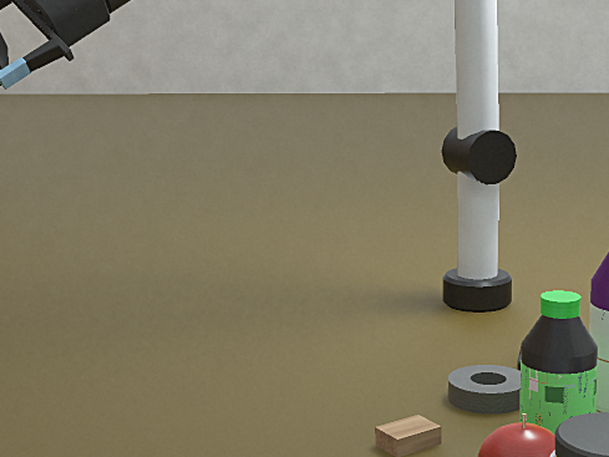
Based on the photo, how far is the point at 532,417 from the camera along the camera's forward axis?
0.83 meters

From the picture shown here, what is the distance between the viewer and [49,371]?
107.2cm

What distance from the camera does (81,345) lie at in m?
1.15

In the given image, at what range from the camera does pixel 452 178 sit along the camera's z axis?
2041 millimetres

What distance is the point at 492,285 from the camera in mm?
1209

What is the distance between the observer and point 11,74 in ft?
3.30

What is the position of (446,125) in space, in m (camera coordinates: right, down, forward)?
(0.364, -0.265, 2.792)

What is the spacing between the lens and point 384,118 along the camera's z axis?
2.94 metres

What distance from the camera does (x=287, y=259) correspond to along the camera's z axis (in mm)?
1475

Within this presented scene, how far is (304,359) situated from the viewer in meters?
1.08
